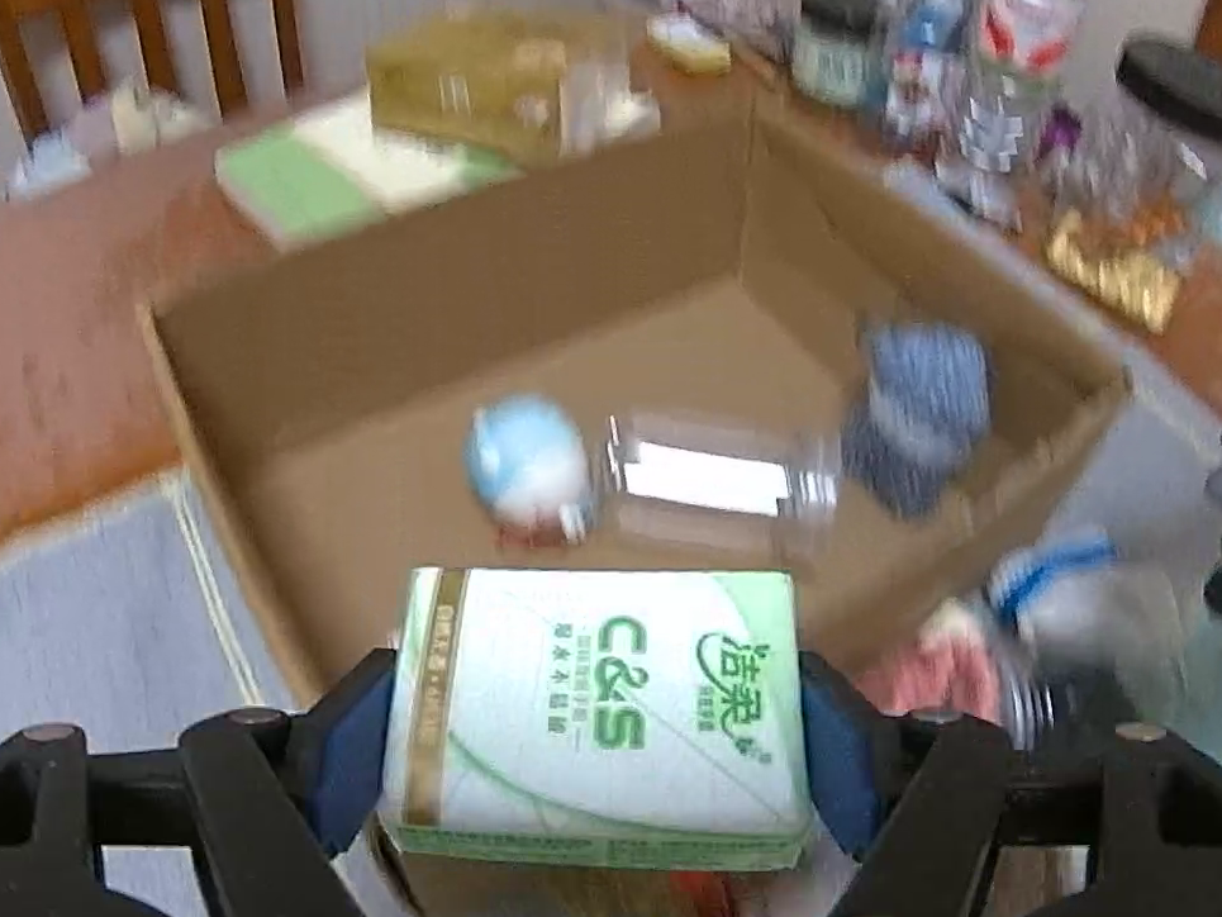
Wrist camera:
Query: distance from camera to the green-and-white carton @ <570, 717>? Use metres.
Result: Approximately 0.127 metres
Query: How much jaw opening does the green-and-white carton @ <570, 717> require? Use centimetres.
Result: Approximately 5.7 centimetres
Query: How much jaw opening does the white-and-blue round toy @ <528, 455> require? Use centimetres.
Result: Approximately 4.5 centimetres
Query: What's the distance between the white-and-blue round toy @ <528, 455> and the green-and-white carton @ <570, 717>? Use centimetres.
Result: Approximately 22.8 centimetres
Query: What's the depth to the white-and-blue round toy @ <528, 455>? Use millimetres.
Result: Approximately 351 millimetres
